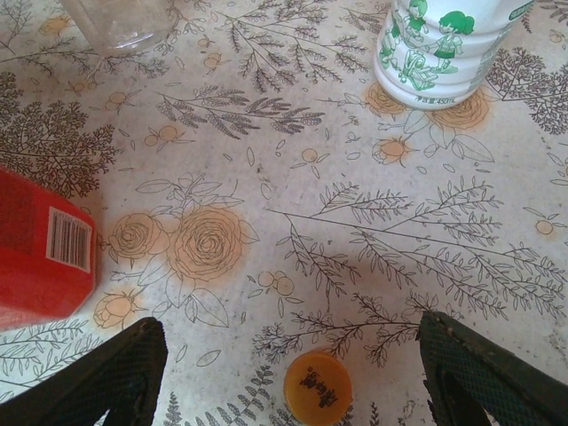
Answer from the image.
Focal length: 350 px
1. Drawing a vertical divider line midway between the red bottle at pixel (48, 237) and the white bottle at pixel (438, 44), which side of it is the white bottle at pixel (438, 44) on, left or right?
right
2. If crop_x is updated from the red bottle at pixel (48, 237)'s center x to the orange cap at pixel (316, 382)'s center x, does the crop move toward the left or right?
right
3. Along the image's horizontal, which way should someone push the white bottle at pixel (438, 44) to move it toward the orange cap at pixel (316, 382), left or right?
left
